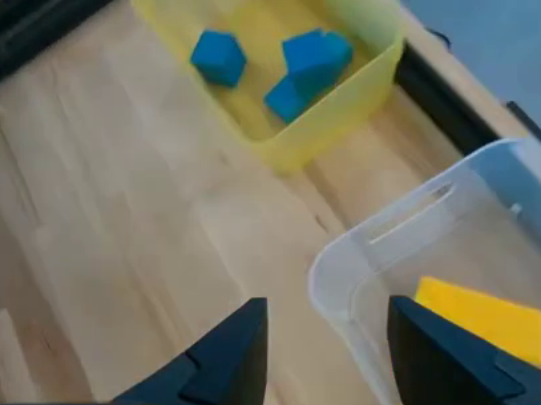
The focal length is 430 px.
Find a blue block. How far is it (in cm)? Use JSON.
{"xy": [219, 60], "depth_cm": 33.5}
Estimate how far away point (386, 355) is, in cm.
28.0
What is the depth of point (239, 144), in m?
0.350
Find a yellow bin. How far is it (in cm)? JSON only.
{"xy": [263, 20], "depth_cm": 37.9}
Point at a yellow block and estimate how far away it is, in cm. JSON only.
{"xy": [529, 332], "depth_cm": 24.3}
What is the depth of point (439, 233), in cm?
29.3
